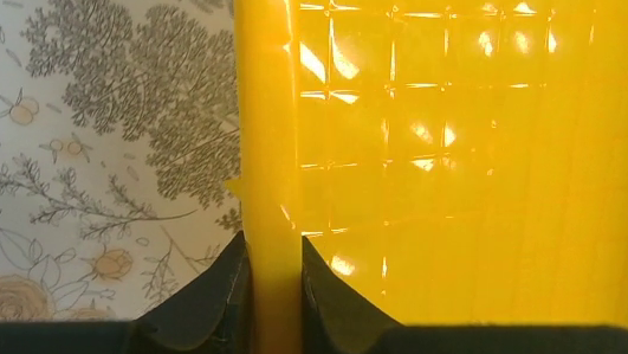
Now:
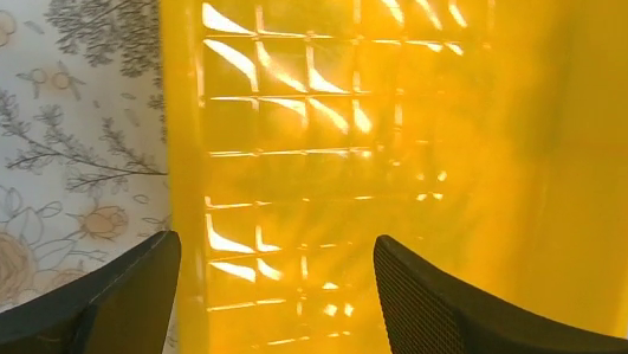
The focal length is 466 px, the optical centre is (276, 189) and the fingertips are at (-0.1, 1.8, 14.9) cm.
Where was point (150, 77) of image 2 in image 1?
[146, 140]
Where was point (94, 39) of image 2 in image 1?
[100, 114]
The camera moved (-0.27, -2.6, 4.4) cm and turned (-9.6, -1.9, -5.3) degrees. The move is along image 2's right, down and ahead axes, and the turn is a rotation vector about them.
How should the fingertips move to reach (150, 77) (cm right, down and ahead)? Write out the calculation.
Same point in image 1: (146, 140)
Lens distortion: small
Without the rotation = (146, 140) rotated by (9.6, 1.9, 5.3) degrees = (167, 48)
Disparity in y = 48 - 77 = -29 px
Pixels from centre = 48 - 189 = -141 px
Depth = (focal length × move down - pixels from centre × move ahead) / disparity = (466 × (-2.6) - (-141) × 4.4) / (-29) = (-1211.6 - (-620.4)) / (-29) = -591.2 / (-29) = 20.4 cm
Right of the camera = (x - centre x) × depth / focal length = (150 - 276) × 20.4 / 466 = -5.5 cm
Down from the camera = (y - centre y) × depth / focal length = (77 - 189) × 20.4 / 466 = -4.9 cm
Offset = (right, down, depth) - fingertips = (-5.5, -4.9, 20.4) - (-0.1, 1.8, 14.9) = (-5.4, -6.7, 5.5) cm
Between the fingers? no
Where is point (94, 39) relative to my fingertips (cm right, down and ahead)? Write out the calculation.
Same point in image 1: (100, 114)
Lens distortion: small
Without the rotation = (100, 114) rotated by (9.6, 1.9, 5.3) degrees = (122, 16)
Disparity in x = 122 - 94 = 28 px
Pixels from centre = 122 - 276 = -154 px
Depth = (focal length × move right - pixels from centre × move ahead) / disparity = (466 × (-0.27) - (-154) × 4.4) / 28 = (-125.82 - (-677.6)) / 28 = 551.78 / 28 = 19.7 cm
Right of the camera = (x - centre x) × depth / focal length = (94 - 276) × 19.7 / 466 = -7.7 cm
Down from the camera = (y - centre y) × depth / focal length = (39 - 189) × 19.7 / 466 = -6.3 cm
Offset = (right, down, depth) - fingertips = (-7.7, -6.3, 19.7) - (-0.1, 1.8, 14.9) = (-7.6, -8.1, 4.8) cm
Between the fingers? no
